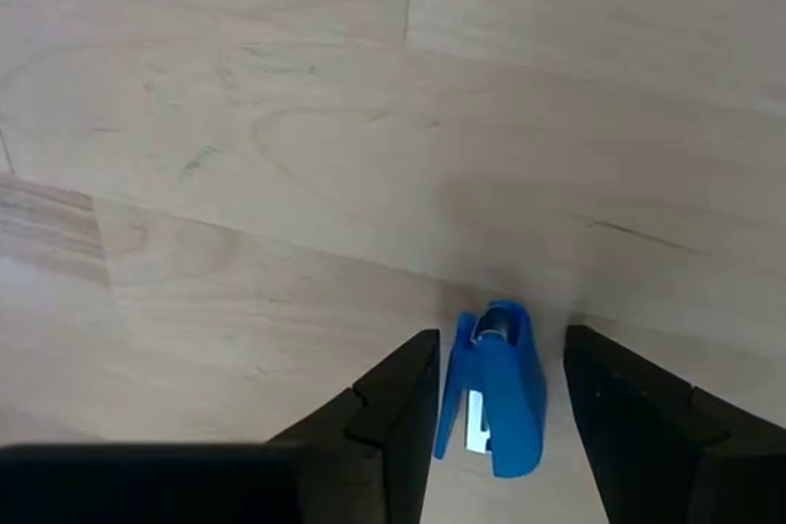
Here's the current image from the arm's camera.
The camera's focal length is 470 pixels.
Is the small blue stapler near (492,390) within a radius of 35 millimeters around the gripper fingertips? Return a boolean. true
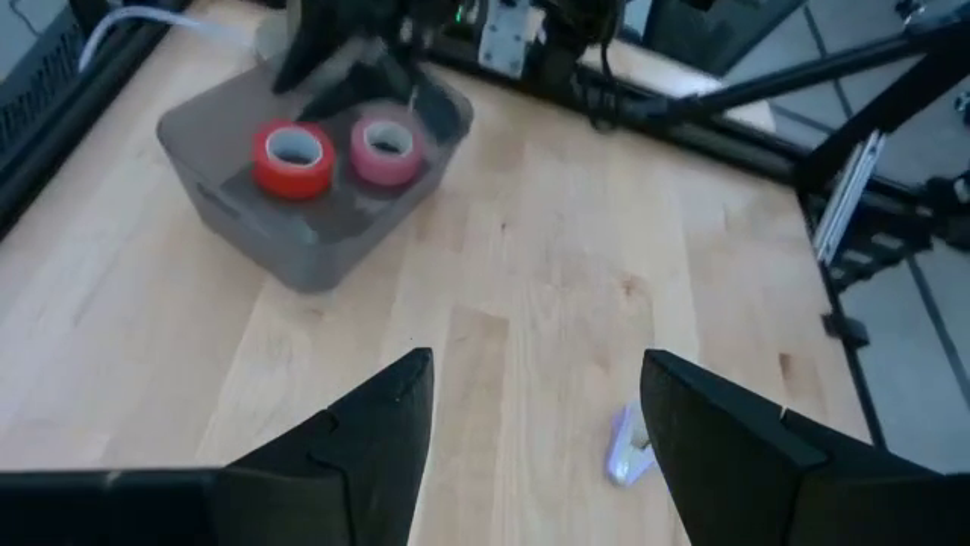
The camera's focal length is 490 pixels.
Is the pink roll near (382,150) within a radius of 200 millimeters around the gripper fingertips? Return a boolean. false
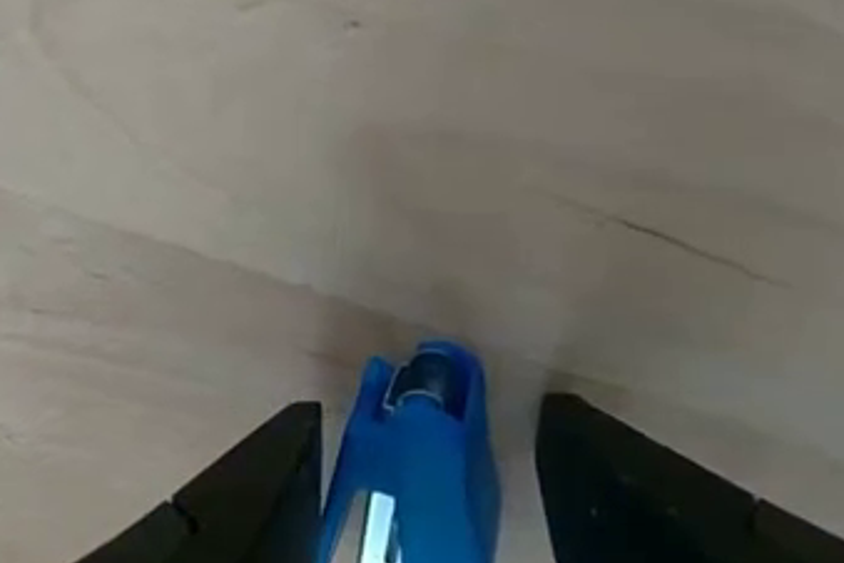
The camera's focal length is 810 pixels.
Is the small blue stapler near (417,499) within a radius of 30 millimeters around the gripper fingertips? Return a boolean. true
